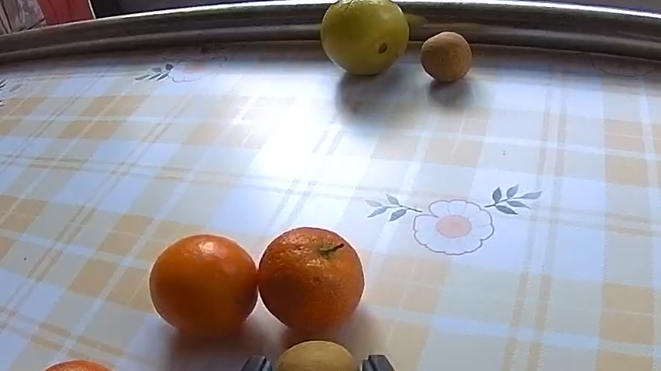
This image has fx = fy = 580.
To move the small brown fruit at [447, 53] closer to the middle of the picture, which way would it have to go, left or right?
Left.
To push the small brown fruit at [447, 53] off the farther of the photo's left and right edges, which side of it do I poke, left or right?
Right.
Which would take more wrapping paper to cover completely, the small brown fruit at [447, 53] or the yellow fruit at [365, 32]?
The yellow fruit.
